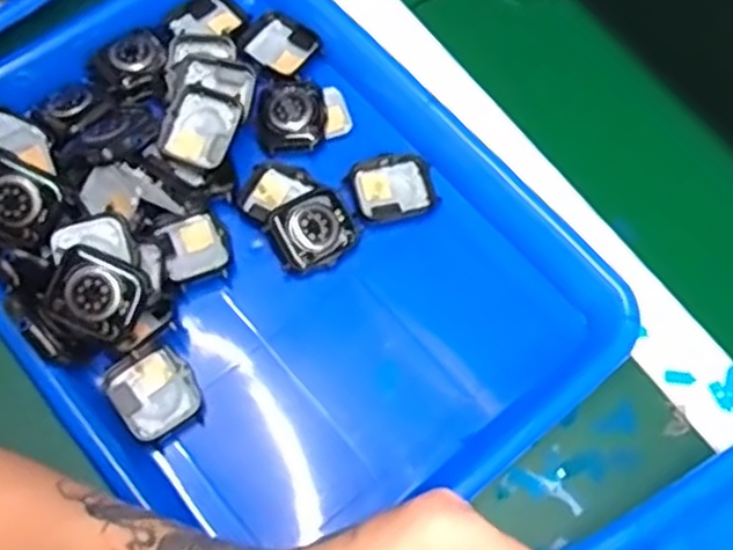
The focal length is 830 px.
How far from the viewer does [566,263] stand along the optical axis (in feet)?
1.40

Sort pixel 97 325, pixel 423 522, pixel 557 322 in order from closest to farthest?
pixel 423 522 → pixel 97 325 → pixel 557 322

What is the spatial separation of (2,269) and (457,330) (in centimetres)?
22.5

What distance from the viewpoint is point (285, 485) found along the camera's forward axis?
1.291 feet

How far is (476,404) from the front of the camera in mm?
412

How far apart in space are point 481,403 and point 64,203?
8.94 inches

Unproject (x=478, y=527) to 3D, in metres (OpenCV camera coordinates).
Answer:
(0.037, 0.082, 0.271)

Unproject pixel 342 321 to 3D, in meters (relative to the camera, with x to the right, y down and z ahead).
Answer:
(-0.013, 0.024, 0.429)

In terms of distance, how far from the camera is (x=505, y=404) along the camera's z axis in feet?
1.35

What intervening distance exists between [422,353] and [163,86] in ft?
0.68

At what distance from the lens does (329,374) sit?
0.42m

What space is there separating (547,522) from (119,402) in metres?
0.21

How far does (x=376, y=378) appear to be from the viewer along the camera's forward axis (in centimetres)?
41.8

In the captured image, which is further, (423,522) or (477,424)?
(477,424)

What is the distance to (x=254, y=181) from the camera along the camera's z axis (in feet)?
1.46

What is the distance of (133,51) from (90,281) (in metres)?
0.15

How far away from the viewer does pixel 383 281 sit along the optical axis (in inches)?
17.17

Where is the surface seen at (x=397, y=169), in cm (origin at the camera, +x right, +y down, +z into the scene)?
(1.7, -5.8, 45.5)

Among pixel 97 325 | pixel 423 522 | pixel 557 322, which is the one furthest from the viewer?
pixel 557 322

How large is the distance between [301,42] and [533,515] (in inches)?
11.68

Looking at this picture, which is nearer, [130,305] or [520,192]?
[130,305]

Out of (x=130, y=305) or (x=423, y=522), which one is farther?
(x=130, y=305)

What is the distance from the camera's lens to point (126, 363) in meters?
0.40
